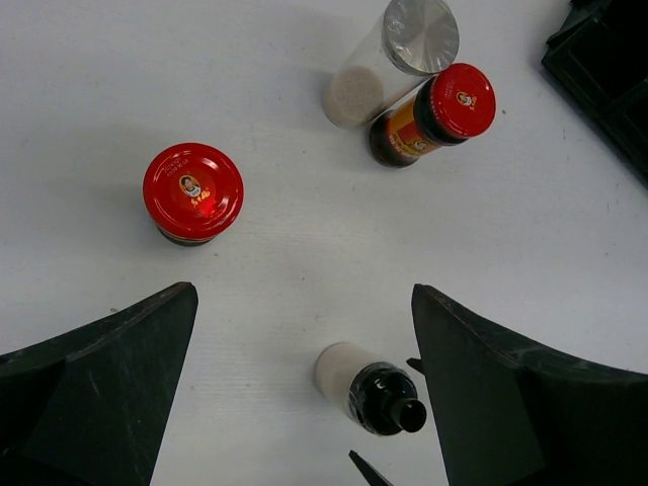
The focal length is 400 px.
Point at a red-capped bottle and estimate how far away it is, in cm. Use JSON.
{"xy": [451, 110], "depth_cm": 34.2}
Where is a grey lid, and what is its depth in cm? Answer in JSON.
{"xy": [419, 27], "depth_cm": 31.2}
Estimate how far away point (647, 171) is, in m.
0.597
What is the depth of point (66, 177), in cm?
36.1
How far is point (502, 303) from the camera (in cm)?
51.7
